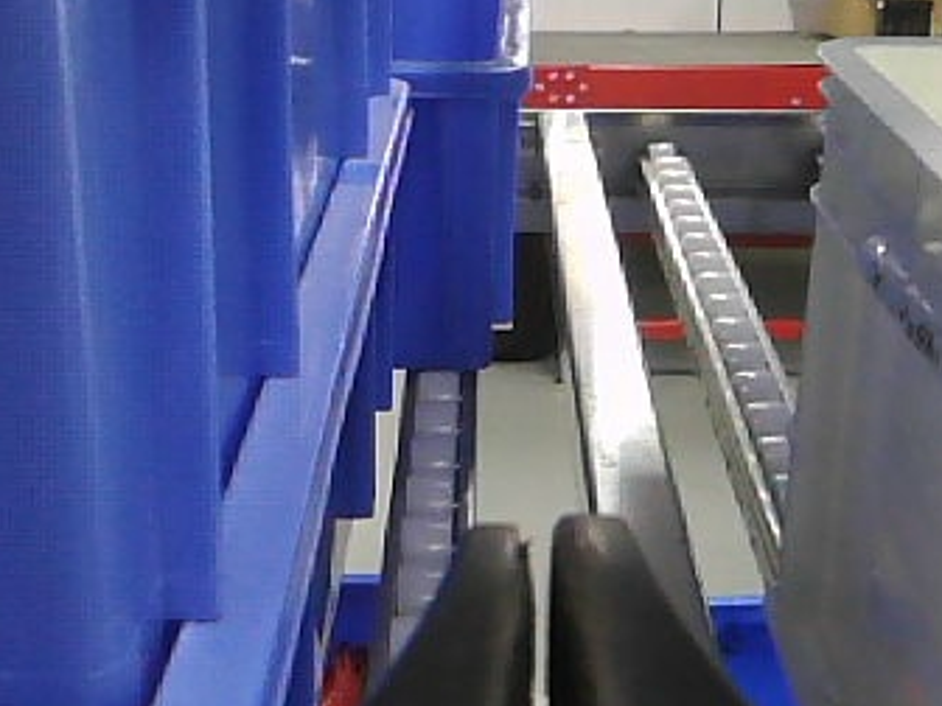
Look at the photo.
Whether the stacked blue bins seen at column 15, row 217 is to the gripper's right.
no
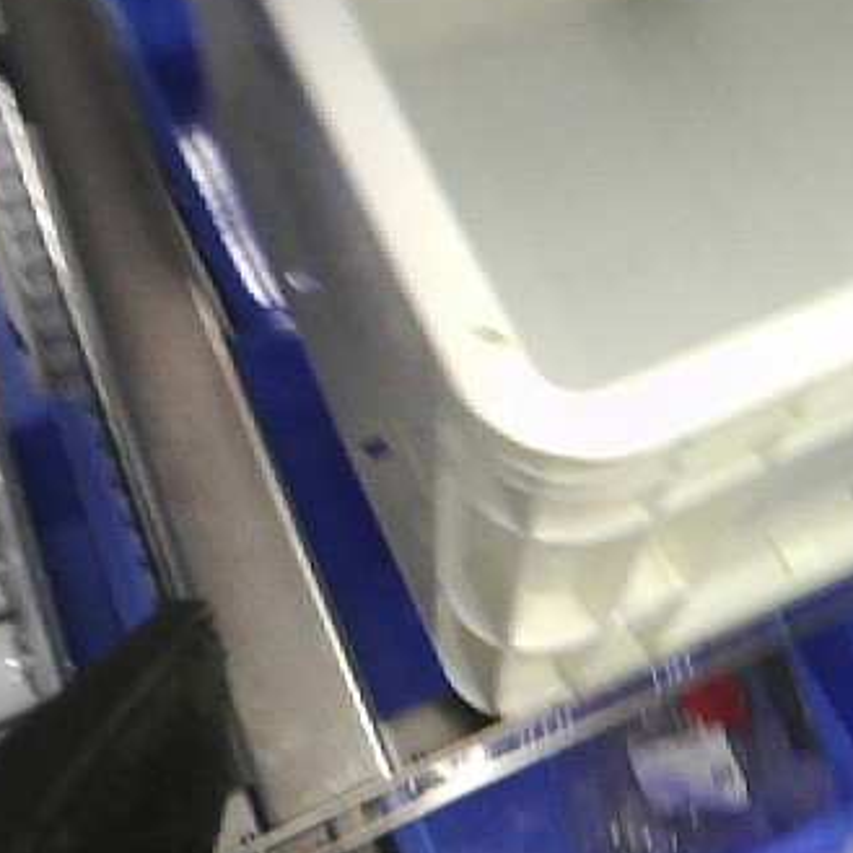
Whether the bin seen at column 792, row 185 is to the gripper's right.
yes
